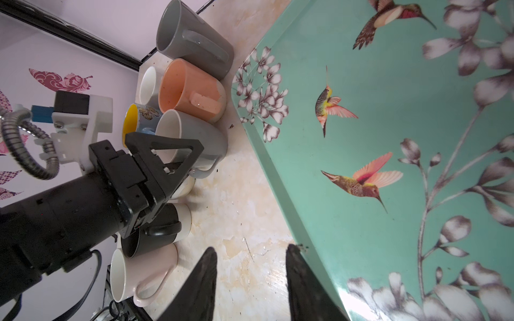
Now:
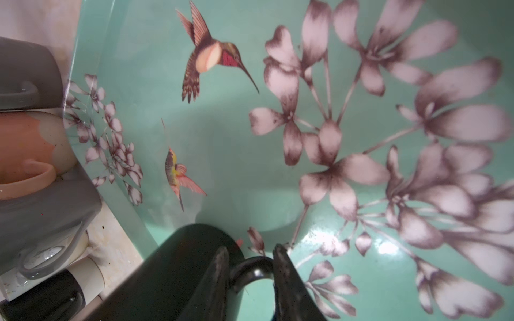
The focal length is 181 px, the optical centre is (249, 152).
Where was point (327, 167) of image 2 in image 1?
[509, 69]
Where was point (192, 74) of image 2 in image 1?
[369, 29]
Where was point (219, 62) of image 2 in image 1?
[399, 17]
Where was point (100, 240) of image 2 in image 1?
[206, 184]
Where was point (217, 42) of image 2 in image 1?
[399, 6]
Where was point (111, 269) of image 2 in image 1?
[206, 213]
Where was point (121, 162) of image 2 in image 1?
[268, 106]
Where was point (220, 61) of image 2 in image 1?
[400, 16]
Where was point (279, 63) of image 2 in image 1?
[461, 7]
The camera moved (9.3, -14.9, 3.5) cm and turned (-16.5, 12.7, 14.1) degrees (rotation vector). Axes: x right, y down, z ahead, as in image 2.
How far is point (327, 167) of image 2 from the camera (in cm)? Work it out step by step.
Match in image 1: (509, 69)
Lens distortion: small, but non-square pixels can throw off triangulation
Estimated depth ≈ 10.9 cm
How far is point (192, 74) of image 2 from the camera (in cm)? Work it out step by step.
Match in image 1: (369, 29)
Lens distortion: small, but non-square pixels can throw off triangulation
Estimated depth ≈ 13.7 cm
